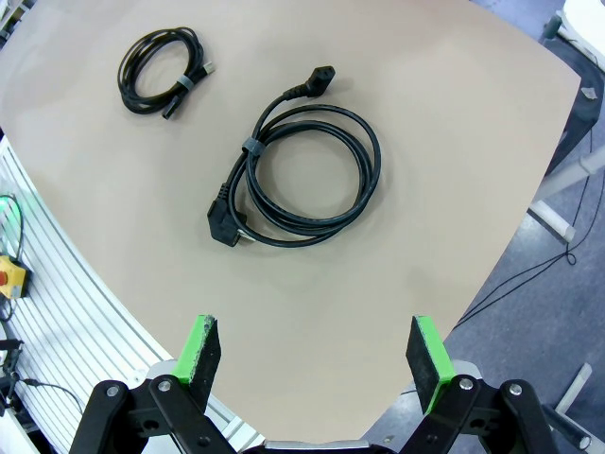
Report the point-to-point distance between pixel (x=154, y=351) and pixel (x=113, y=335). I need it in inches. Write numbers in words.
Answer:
four inches
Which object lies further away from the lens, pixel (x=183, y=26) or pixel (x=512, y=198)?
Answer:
pixel (x=183, y=26)
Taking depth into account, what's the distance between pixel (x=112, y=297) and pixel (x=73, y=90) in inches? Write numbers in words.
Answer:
fifteen inches
